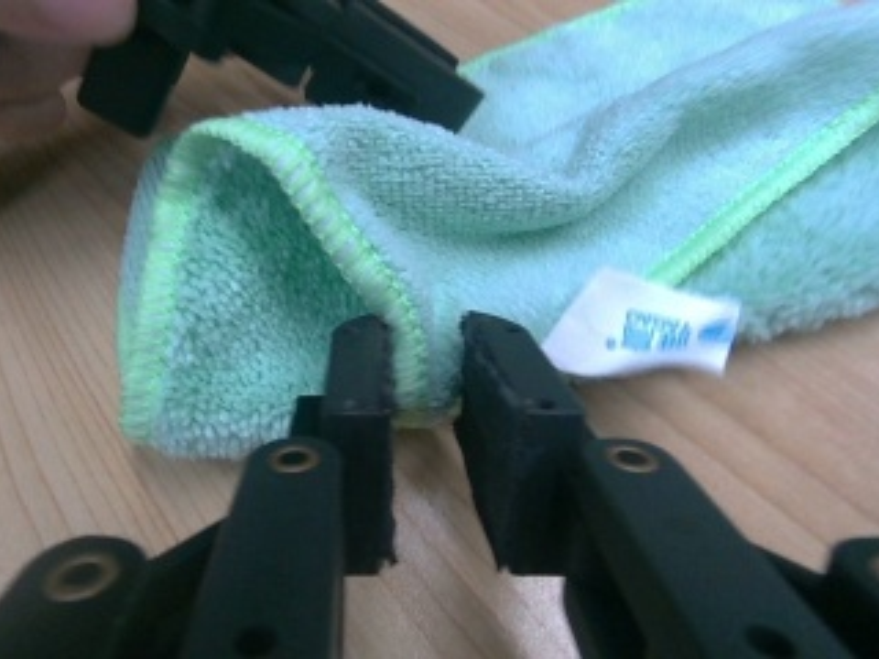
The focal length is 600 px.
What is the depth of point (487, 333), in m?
0.092
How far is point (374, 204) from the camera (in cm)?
10.1
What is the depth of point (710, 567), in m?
0.052
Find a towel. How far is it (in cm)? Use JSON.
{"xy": [704, 144], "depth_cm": 14.8}
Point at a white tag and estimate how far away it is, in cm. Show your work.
Position in the image: (635, 325)
Edge pixels: (630, 371), (652, 283)
Apparent span = sqrt((652 - 630)^2 + (371 - 283)^2) = 91 px
Actual span ≈ 1.5 cm
Depth = focal length * actual span / apparent span = 600 * 1.5 / 91 = 9.9 cm
